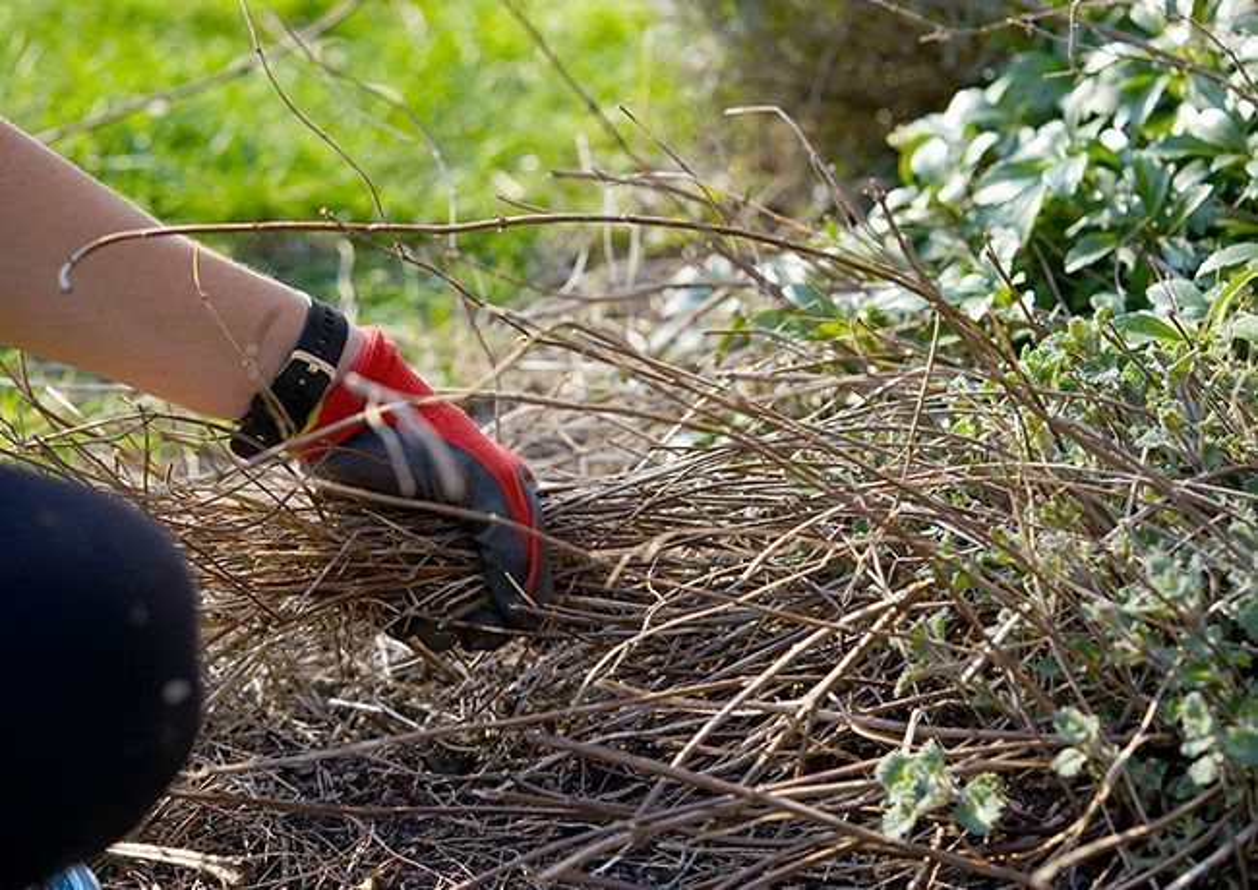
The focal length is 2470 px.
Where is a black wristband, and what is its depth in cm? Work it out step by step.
Pixel: (295, 384)
Edges: (248, 455), (339, 314)
Span in the image = sqrt((339 - 248)^2 + (455 - 314)^2) = 168 px
Actual span ≈ 6.7 cm
Distance = focal length * actual span / span in the image = 2470 * 6.7 / 168 = 98.5 cm
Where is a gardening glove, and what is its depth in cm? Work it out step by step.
Pixel: (436, 474)
Edges: (355, 362), (537, 622)
Span in the image = sqrt((537 - 355)^2 + (622 - 362)^2) = 317 px
Actual span ≈ 12.7 cm
Distance = focal length * actual span / span in the image = 2470 * 12.7 / 317 = 99.0 cm
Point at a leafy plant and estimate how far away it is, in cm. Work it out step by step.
Pixel: (935, 792)
Edges: (875, 776), (1003, 805)
Span in the image = sqrt((1003 - 875)^2 + (805 - 776)^2) = 131 px
Actual span ≈ 4.4 cm
Distance = focal length * actual span / span in the image = 2470 * 4.4 / 131 = 83.0 cm
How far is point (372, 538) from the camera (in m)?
1.021
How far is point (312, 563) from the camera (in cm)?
102.5
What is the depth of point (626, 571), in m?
1.010
